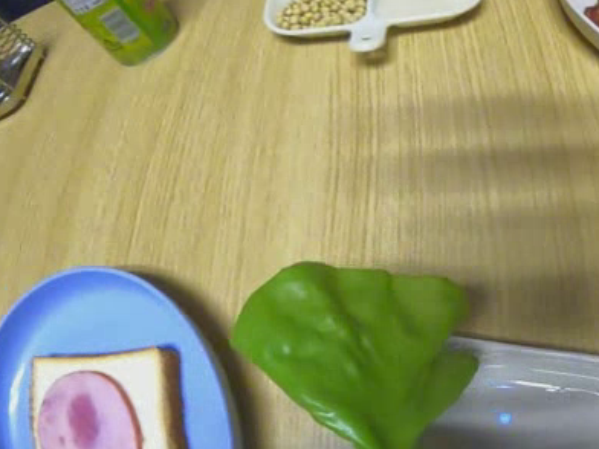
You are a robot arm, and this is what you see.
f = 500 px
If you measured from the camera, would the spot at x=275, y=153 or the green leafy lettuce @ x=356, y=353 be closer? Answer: the green leafy lettuce @ x=356, y=353
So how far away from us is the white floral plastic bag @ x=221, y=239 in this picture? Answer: no white floral plastic bag visible
